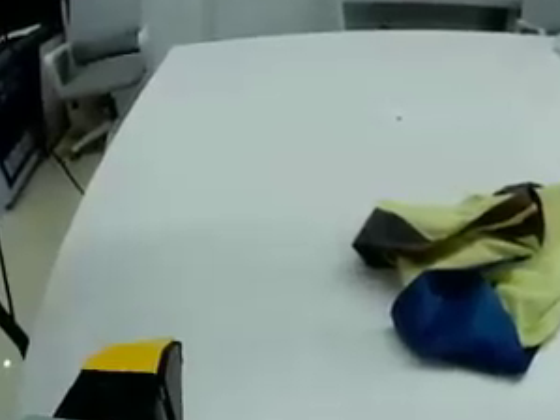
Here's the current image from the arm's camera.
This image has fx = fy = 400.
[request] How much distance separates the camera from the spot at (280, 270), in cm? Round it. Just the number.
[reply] 39
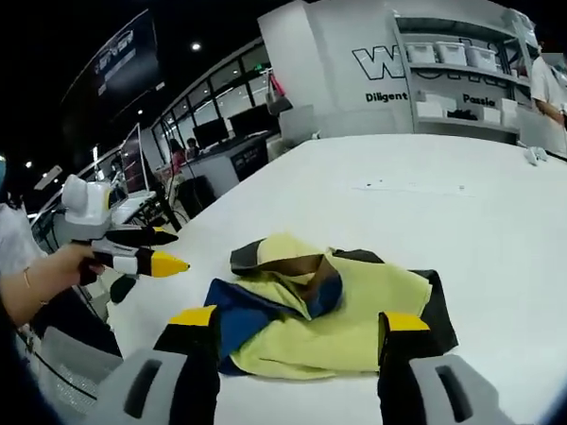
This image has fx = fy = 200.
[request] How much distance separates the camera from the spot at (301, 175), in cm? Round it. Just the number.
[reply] 62
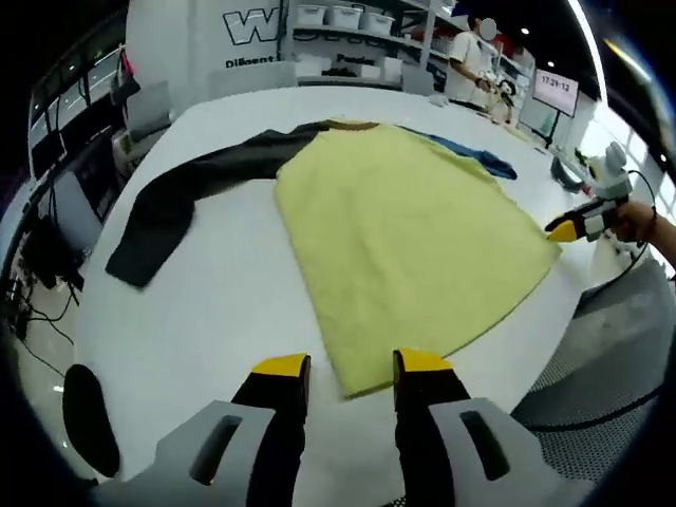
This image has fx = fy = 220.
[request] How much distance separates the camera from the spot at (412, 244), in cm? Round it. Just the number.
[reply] 20
